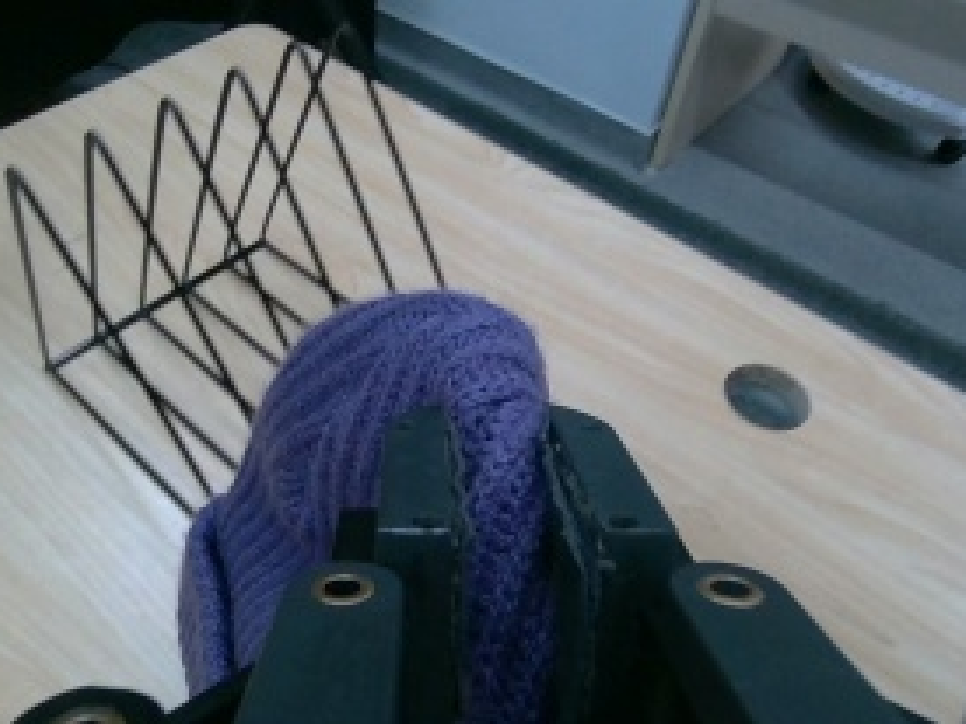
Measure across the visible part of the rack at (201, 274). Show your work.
Real size: about 26.1 cm
Opposite edges: (44, 363), (417, 203)
Size in pixels = sqrt((417 - 44)^2 + (363 - 203)^2) = 406 px
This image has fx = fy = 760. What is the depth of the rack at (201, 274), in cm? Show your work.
Depth = focal length * real size / size in pixels = 760 * 26.1 / 406 = 48.9 cm
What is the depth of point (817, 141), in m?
1.631
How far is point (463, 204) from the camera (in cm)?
53.4
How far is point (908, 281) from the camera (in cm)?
137.7
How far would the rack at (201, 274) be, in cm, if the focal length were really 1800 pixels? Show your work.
Depth = focal length * real size / size in pixels = 1800 * 26.1 / 406 = 115.7 cm
